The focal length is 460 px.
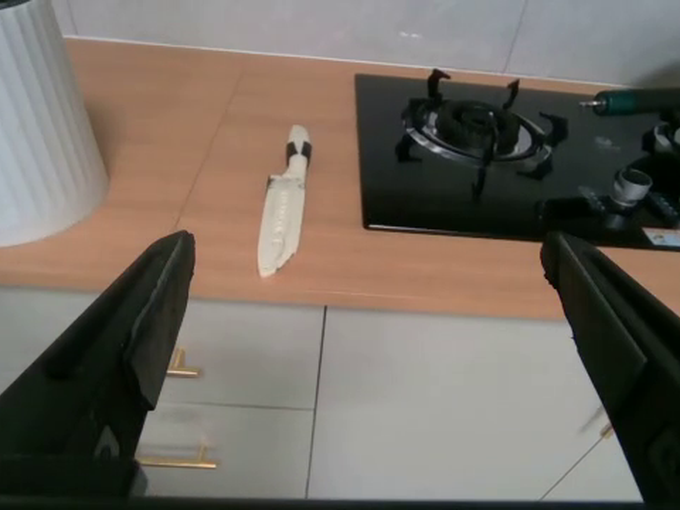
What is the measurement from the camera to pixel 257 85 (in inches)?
26.26

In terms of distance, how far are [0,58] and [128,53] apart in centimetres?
38.1

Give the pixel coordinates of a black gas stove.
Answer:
(551, 156)

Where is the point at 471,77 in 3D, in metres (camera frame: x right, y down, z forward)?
(0.231, -0.313, 0.813)

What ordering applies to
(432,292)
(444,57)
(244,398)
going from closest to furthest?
1. (432,292)
2. (244,398)
3. (444,57)

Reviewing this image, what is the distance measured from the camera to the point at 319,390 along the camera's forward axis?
22.84 inches

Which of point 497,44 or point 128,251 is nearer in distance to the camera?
point 128,251

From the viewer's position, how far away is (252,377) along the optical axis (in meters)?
0.554

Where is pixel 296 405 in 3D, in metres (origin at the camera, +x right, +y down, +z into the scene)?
(-0.057, 0.201, 0.615)

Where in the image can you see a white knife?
[282,217]

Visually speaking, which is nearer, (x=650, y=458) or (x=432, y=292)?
(x=650, y=458)

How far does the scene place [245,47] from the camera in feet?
2.616

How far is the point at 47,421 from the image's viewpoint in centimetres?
6.9

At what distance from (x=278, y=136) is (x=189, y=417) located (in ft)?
1.281

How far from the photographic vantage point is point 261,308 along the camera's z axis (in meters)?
0.447

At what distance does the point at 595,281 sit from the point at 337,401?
537mm

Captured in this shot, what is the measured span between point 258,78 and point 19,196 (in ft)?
1.253

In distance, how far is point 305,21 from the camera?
0.772 meters

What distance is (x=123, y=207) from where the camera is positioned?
47.4cm
